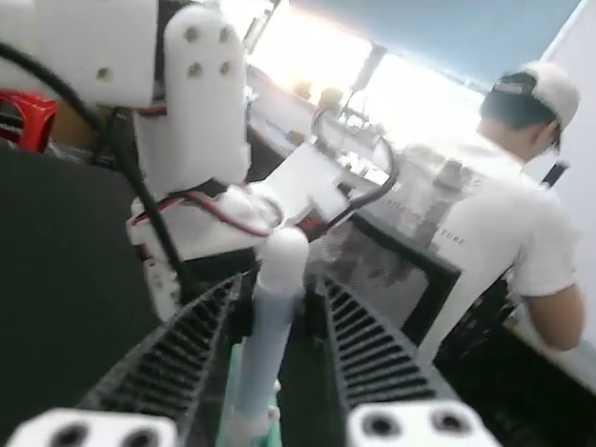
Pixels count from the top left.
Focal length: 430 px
What's the camera's distance to the spot at pixel (466, 52)? (Unit: m)
=> 2.04
Find the depth of the spot at pixel (313, 22). (Unit: m)
=> 2.54
i need the depth for the spot at pixel (56, 202)
(Unit: m)
=> 0.56
Give the depth of the spot at pixel (357, 76) relative to the camera. (Unit: m)
=> 2.35
Is the spot at pixel (553, 27) more than 4.2 meters from where the picture was taken? Return a boolean.
=> False
How far off is the spot at pixel (406, 115) from whoever took this picture? (Unit: m)
=> 2.20
Estimate how far the spot at pixel (466, 52) lies from the spot at pixel (553, 27) in the physical scene. (Unit: m)
=> 0.35
